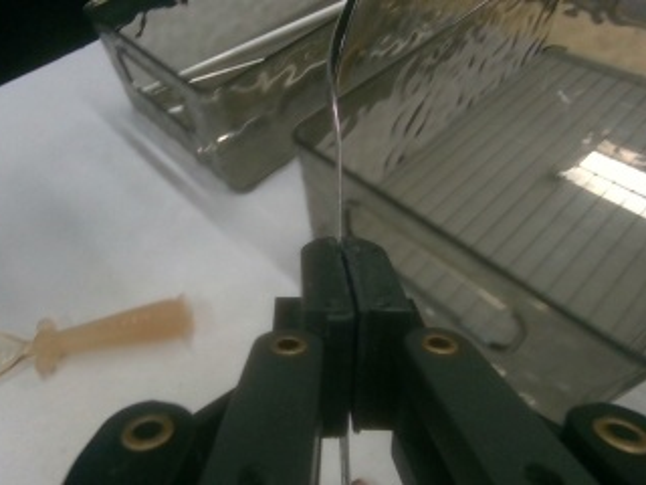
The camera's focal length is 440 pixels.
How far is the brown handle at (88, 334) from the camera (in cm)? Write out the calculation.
Actual size ≈ 8.0 cm
Edge pixels: (33, 350), (187, 307)
Size in pixels = sqrt((187 - 33)^2 + (350 - 307)^2) = 160 px
Depth = focal length * actual size / size in pixels = 440 * 8.0 / 160 = 22.0 cm
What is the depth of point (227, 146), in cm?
24.8
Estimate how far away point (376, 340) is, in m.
0.07
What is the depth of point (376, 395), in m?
0.08
